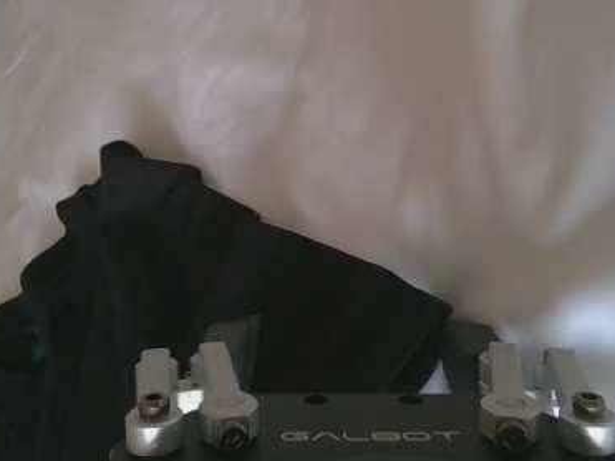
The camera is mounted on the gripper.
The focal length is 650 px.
The T-shirt near (191, 284) lies at roughly 30.2 cm from the camera.
Of point (400, 223) and point (87, 455), the more distant from the viewpoint is point (87, 455).
From the lens, point (426, 178) is about 21.2 cm away.
In terms of distance to the camera, between point (581, 92) and point (183, 232) the larger belongs to point (183, 232).
Of the two, point (373, 221) and point (581, 60), the farther is point (373, 221).
As the crow flies, point (183, 232) to the T-shirt near (191, 284) is 2.8 cm.
